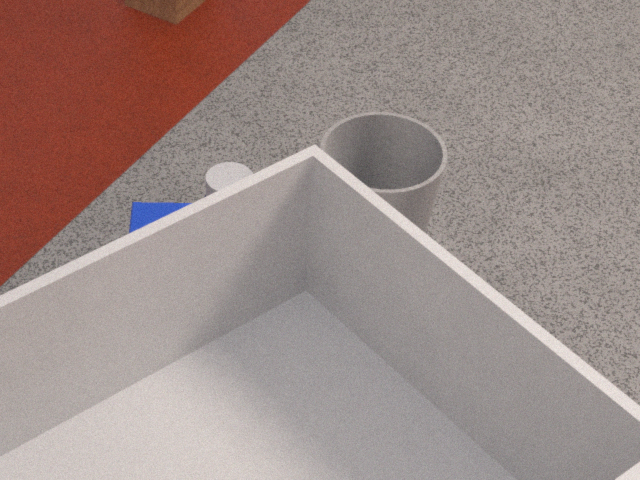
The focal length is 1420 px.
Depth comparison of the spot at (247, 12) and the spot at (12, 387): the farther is the spot at (247, 12).
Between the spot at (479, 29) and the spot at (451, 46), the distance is 0.037 m.
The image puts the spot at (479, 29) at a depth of 1.197 m.
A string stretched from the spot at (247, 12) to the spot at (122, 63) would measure 0.243 m.
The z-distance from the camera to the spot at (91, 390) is 0.863 m.
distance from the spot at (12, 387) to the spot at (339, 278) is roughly 0.222 m
